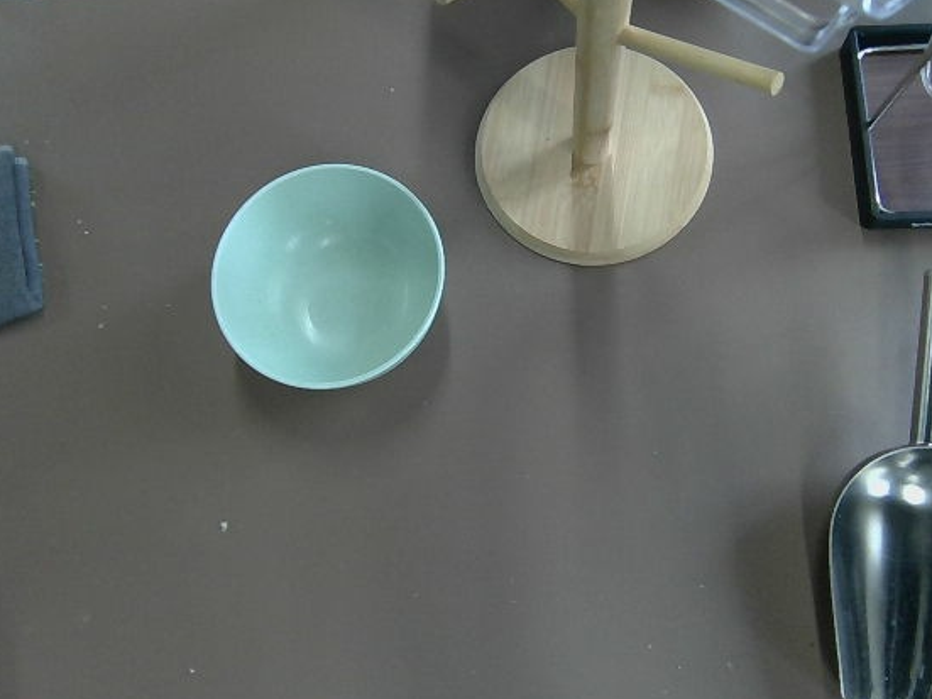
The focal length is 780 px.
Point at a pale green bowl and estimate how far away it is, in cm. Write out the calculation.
Pixel: (330, 258)
Edges: (212, 276), (444, 276)
Size in pixels = 444 - 212 = 232 px
True size ≈ 13.4 cm
Depth = focal length · true size / size in pixels = 780 · 13.4 / 232 = 45.1 cm
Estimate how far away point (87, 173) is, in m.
0.540
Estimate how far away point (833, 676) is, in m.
0.421
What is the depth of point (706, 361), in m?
0.470
